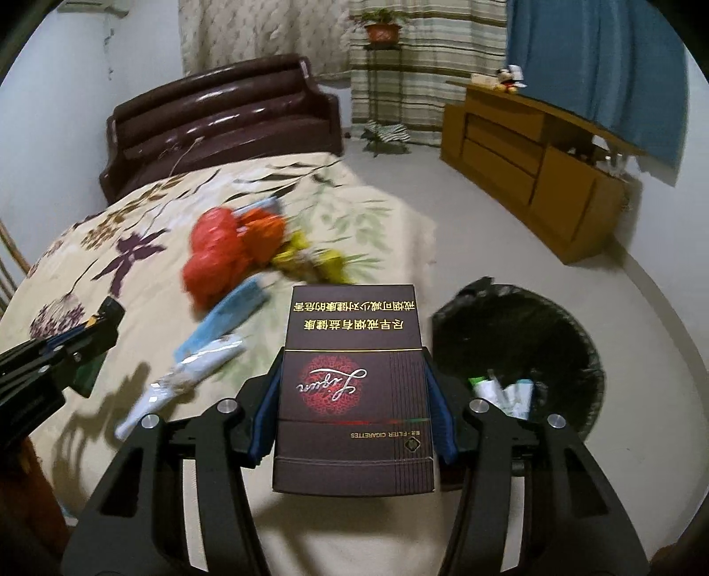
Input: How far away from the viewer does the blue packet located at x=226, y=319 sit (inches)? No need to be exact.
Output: 7
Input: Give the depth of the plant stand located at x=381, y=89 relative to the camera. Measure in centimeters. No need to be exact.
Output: 186
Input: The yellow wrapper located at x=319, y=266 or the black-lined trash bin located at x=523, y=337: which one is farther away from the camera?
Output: black-lined trash bin
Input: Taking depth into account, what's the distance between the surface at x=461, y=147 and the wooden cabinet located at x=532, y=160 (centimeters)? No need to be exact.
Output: 67
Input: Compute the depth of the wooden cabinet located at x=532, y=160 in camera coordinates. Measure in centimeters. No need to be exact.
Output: 107
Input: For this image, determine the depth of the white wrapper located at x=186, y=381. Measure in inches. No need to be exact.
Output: 6
